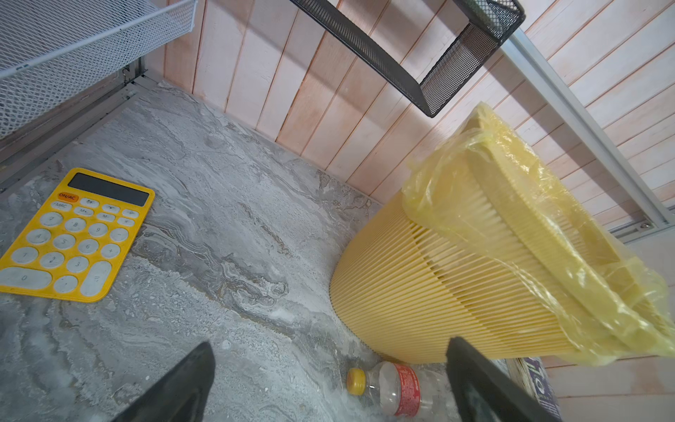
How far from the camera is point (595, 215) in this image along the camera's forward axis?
647 millimetres

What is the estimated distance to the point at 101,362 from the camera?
0.750ft

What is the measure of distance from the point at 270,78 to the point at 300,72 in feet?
0.199

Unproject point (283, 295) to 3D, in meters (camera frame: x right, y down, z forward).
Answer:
(-0.072, 0.110, 0.358)

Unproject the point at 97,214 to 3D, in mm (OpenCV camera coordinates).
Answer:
(-270, -4, 274)

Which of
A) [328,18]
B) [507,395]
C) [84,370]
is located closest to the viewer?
[507,395]

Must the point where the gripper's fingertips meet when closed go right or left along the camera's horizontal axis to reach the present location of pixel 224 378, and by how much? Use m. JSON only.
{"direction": "left", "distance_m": 0.121}

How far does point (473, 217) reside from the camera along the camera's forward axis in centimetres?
19.9

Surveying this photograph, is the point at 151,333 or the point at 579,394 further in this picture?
the point at 579,394

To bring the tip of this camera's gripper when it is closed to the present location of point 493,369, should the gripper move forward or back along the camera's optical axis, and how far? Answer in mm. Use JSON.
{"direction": "back", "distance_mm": 20}

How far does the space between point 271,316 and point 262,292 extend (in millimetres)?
34

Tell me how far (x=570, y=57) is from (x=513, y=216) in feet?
1.453

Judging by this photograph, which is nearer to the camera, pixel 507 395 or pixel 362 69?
pixel 507 395

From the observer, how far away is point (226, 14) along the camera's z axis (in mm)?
399

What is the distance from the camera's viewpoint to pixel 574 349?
0.699ft

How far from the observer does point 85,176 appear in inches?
11.25

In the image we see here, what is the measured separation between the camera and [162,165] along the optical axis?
36.1 centimetres

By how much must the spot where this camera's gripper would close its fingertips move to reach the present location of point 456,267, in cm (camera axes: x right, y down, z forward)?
(12.2, -0.6, 13.4)

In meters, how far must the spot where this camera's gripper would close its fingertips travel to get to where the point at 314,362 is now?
0.279

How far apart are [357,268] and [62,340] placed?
1.054ft

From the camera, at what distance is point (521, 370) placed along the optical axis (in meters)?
0.542

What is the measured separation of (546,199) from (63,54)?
56.7 cm

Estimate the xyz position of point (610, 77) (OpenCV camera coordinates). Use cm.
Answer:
(50.0, -23.5, 42.4)

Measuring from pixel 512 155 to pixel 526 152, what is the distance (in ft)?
0.057

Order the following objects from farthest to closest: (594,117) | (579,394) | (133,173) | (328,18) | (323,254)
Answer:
1. (579,394)
2. (594,117)
3. (323,254)
4. (133,173)
5. (328,18)

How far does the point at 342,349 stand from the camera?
0.367 meters

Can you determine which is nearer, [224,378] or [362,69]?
[224,378]
